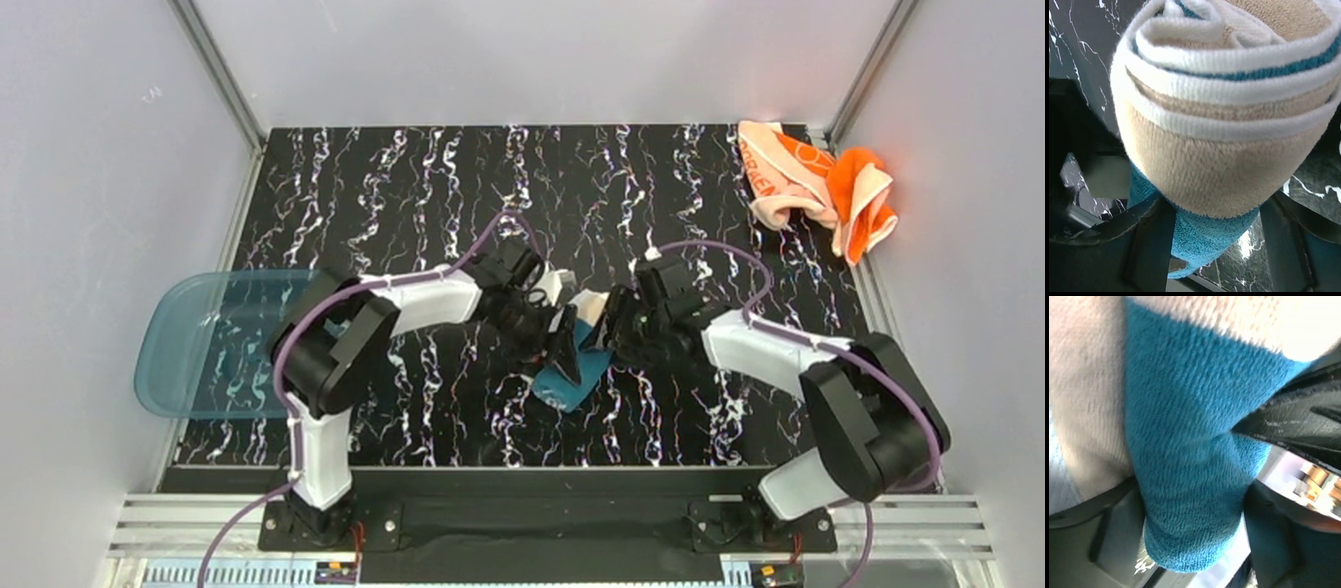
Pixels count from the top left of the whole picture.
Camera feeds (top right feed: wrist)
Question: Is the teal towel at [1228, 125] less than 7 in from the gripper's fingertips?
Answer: yes

